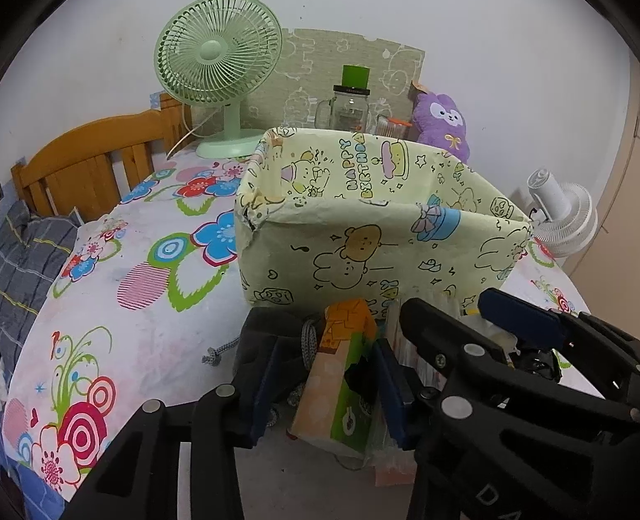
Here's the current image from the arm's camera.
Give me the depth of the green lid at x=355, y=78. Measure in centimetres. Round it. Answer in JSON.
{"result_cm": 39}
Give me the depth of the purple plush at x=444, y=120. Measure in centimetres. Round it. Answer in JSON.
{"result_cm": 46}
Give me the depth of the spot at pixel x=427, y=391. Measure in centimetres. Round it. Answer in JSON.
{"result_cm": 7}
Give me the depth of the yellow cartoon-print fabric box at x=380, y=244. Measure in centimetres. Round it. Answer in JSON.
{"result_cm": 13}
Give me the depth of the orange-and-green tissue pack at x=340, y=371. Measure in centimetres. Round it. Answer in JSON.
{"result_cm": 10}
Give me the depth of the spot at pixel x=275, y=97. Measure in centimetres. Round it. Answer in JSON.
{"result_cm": 52}
